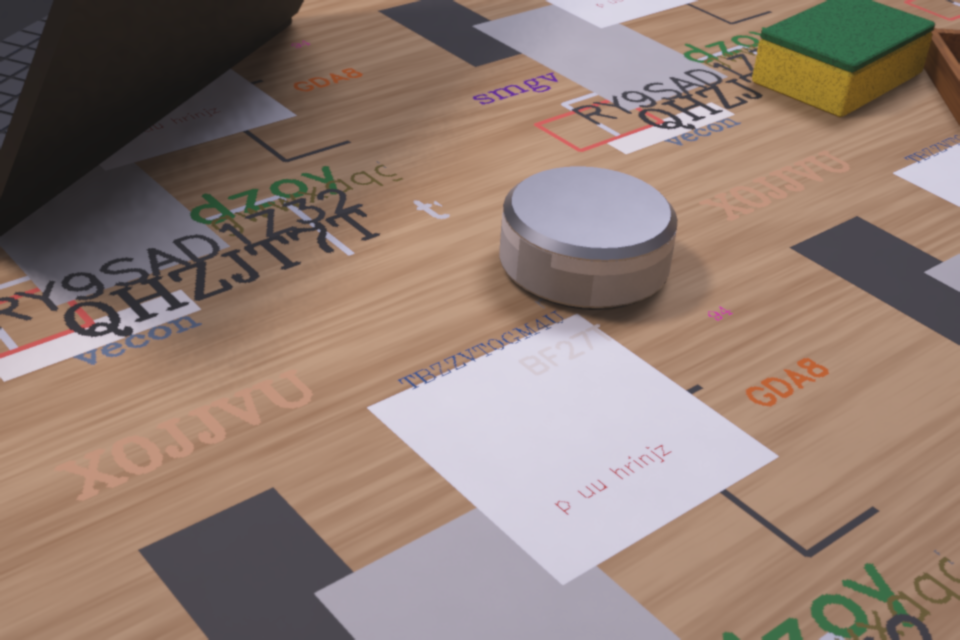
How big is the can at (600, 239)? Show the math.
Physical size ≈ 8.2 cm
Endpoints: (501, 225), (672, 250)
Size in pixels = √((672 - 501)² + (250 - 225)²) = 173 px
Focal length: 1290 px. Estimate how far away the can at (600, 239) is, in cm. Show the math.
Distance = focal length × physical size / size in pixels = 1290 × 8.2 / 173 = 61.1 cm
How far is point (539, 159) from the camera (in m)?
0.732
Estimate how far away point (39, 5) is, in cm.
83.9
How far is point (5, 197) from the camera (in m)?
0.607
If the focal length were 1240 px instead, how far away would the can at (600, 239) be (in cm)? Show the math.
Distance = focal length × physical size / size in pixels = 1240 × 8.2 / 173 = 58.8 cm
